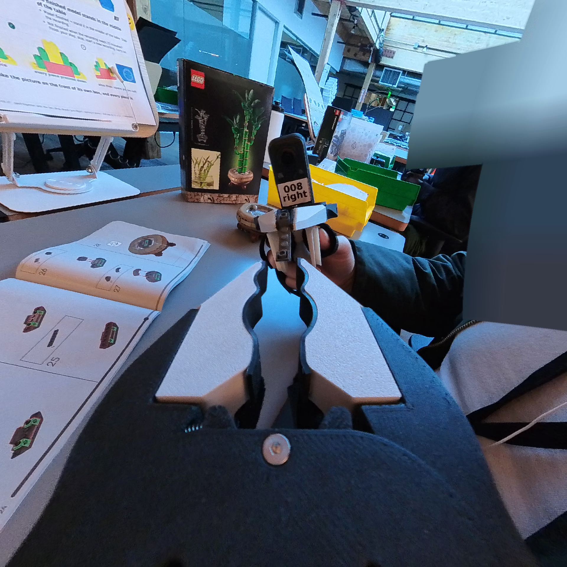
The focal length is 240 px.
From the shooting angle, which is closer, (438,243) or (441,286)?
(441,286)

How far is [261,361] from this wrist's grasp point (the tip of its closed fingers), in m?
0.169

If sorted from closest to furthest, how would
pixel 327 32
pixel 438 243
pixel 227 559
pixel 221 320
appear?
pixel 227 559 < pixel 221 320 < pixel 438 243 < pixel 327 32

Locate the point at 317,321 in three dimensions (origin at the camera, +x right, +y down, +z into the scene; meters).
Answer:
(0.013, 0.014, 0.089)

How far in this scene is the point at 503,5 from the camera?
3736 mm

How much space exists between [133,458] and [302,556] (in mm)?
39

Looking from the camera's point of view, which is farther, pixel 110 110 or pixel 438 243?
pixel 438 243

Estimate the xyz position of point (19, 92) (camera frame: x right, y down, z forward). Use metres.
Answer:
(-0.370, -0.267, 0.334)

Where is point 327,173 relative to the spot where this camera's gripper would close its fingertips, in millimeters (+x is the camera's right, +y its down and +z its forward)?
(144, -341, 616)

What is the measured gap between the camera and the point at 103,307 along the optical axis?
283mm

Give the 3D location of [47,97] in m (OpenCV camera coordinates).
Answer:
(-0.355, -0.279, 0.358)

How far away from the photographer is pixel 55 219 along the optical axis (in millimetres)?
403

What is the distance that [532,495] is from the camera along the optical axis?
161mm

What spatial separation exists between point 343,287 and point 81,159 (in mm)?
3055

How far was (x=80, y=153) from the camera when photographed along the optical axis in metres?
1.707

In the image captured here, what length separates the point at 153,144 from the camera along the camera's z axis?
2906 millimetres

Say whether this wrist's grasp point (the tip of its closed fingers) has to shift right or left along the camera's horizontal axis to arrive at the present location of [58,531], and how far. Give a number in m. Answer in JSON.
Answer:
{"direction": "left", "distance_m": 0.040}

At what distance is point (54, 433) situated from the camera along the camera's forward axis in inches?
7.35

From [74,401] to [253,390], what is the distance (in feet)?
0.738

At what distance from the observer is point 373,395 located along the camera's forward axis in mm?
64

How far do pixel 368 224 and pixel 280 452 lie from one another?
0.791 meters

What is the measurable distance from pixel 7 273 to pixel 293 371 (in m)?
0.372

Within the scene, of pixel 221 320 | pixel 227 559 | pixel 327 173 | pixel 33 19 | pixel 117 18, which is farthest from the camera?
pixel 327 173

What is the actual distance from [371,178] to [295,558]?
3.153 feet

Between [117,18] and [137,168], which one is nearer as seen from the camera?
[117,18]

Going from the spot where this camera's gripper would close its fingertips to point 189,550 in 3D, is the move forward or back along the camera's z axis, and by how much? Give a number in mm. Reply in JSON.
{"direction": "back", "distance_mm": 114}

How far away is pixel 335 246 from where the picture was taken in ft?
0.788
